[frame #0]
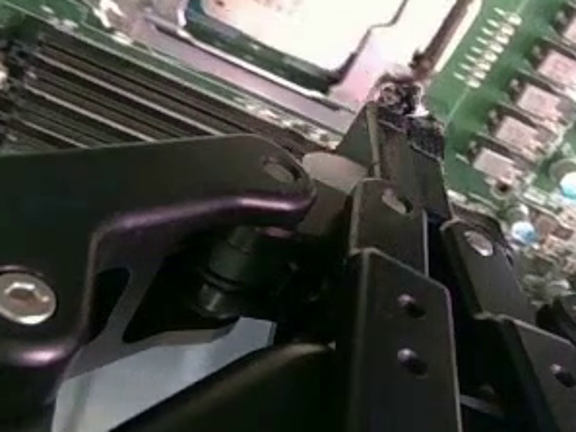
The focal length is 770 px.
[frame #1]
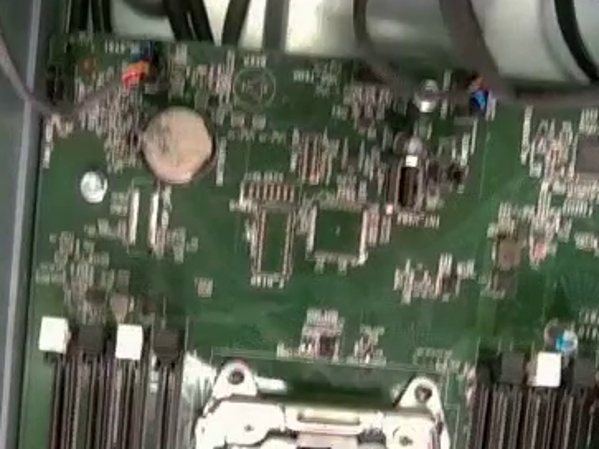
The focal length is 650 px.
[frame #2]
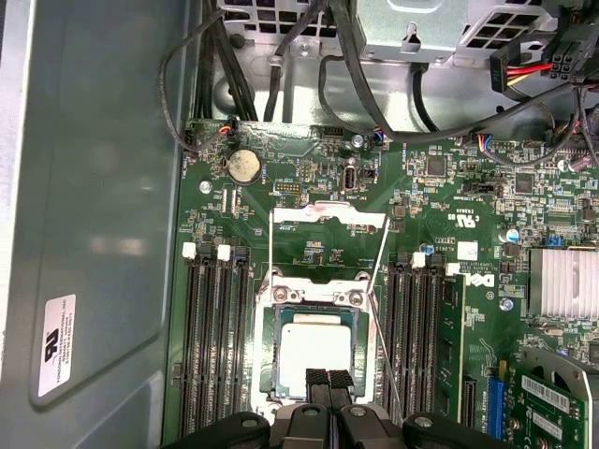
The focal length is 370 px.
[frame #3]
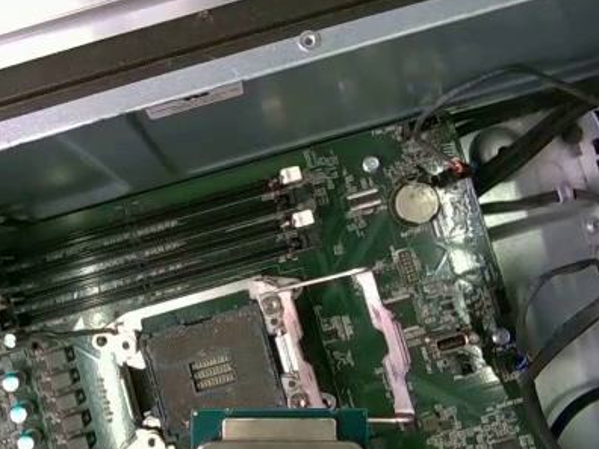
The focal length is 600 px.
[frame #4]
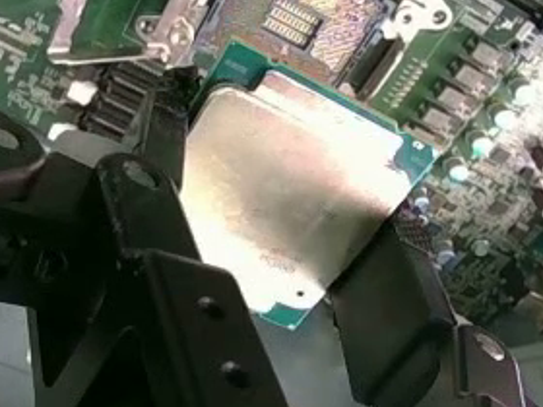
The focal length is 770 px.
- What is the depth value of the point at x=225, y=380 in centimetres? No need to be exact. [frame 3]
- 28 centimeters
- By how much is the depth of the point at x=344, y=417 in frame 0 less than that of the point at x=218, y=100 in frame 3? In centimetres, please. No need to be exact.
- 10 centimeters
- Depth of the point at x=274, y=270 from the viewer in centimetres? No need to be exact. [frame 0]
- 11 centimeters
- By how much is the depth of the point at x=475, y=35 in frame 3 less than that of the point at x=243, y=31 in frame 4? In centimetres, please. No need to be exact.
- 12 centimeters
